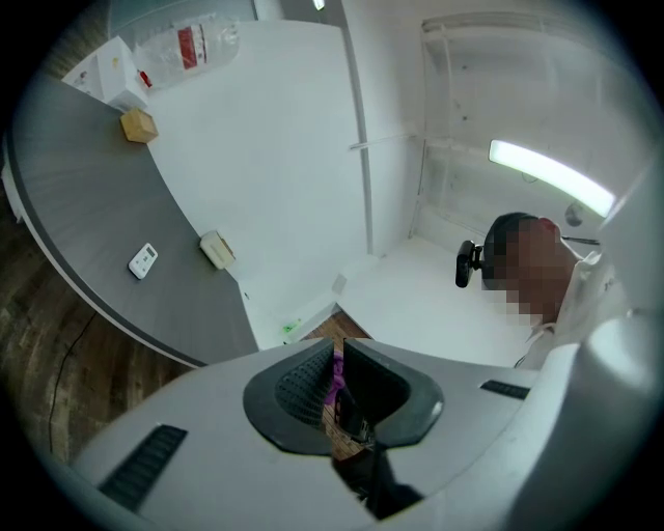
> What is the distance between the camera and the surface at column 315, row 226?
The camera is 1.20 m from the surface at column 315, row 226.
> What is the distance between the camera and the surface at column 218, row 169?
The camera is 0.63 m from the surface at column 218, row 169.
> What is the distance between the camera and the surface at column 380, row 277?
The camera is 1.89 m from the surface at column 380, row 277.
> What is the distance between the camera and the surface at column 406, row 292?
The camera is 1.69 m from the surface at column 406, row 292.
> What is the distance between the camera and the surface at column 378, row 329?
The camera is 1.51 m from the surface at column 378, row 329.
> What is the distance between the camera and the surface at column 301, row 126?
The camera is 0.73 m from the surface at column 301, row 126.
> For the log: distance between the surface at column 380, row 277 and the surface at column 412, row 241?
Roughly 0.82 m in a straight line.
